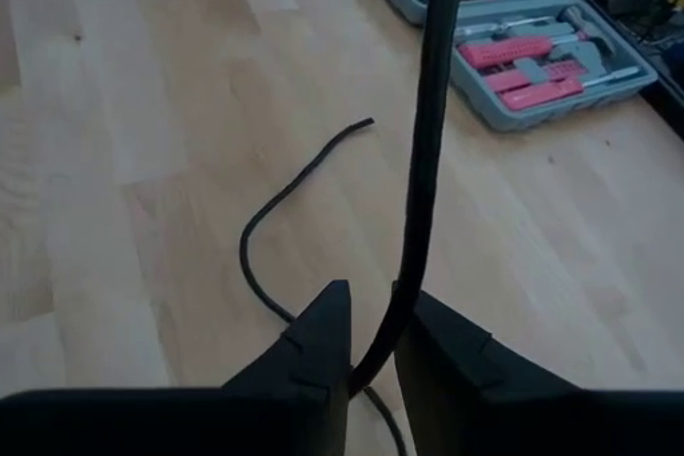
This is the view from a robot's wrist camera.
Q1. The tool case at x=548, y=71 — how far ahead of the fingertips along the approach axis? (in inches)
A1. 12.1 in.

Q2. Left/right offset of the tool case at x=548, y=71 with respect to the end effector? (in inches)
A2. 7.1 in right.

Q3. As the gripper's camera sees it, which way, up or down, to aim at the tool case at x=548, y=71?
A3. Up.

